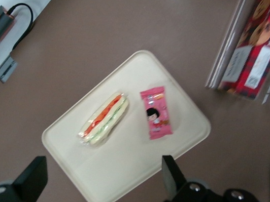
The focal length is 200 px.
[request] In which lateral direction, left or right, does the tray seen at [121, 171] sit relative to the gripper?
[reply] right
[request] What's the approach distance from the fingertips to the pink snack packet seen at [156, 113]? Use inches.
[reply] about 11.6 in
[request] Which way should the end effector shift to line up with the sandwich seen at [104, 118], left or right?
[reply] left
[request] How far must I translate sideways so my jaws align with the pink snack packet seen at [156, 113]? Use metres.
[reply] 0.096 m to the right
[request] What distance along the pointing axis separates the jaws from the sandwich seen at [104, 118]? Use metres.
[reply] about 0.337 m
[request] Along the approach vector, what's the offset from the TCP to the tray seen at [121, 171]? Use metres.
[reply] about 0.334 m
